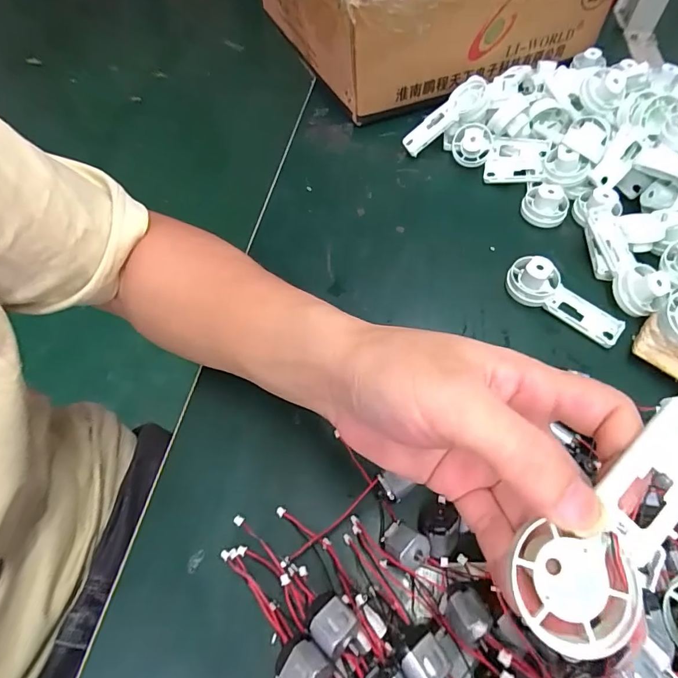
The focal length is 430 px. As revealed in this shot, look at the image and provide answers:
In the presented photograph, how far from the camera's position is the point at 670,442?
14.3cm

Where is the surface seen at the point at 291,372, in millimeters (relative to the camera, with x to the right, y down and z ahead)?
(-22, 15, 217)

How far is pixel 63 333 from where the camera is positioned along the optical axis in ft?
3.640

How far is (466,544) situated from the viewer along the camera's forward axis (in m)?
0.242

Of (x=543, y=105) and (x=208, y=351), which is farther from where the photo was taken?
(x=543, y=105)

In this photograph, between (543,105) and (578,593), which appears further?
(543,105)

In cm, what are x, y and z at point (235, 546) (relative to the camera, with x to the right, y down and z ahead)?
(-5.6, 11.5, 26.2)

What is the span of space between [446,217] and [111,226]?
268 millimetres

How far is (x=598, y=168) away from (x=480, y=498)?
1.067 ft

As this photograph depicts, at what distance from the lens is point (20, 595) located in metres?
0.334

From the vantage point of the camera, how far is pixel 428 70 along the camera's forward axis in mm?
439

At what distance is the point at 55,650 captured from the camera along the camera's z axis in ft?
1.154

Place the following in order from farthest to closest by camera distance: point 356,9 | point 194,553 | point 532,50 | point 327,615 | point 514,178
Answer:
point 532,50 → point 514,178 → point 356,9 → point 194,553 → point 327,615

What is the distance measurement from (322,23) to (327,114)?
0.085 meters

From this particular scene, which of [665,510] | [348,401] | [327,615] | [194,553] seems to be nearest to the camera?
[665,510]

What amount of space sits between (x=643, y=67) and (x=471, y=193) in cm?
20.8

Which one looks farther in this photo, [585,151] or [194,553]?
[585,151]

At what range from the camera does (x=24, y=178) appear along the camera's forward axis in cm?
24.3

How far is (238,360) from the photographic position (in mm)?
246

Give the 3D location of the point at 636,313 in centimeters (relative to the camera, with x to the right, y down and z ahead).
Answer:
(23.3, -2.0, 31.2)

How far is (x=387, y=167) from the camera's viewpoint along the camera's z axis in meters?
0.415

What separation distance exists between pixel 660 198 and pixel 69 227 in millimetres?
449

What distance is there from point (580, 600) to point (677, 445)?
2.44 inches
